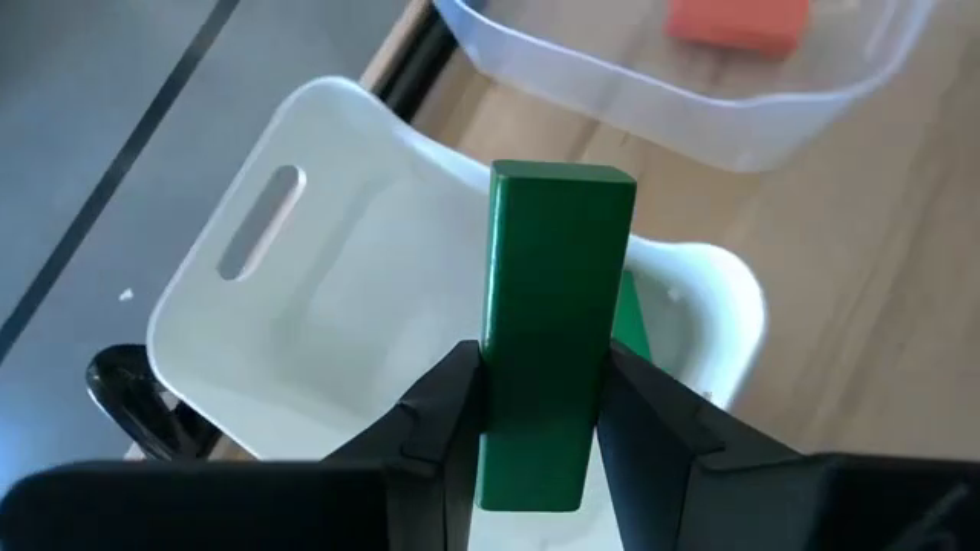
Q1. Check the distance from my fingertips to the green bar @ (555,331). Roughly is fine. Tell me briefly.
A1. The separation between the fingertips and the green bar @ (555,331) measures 2 centimeters.

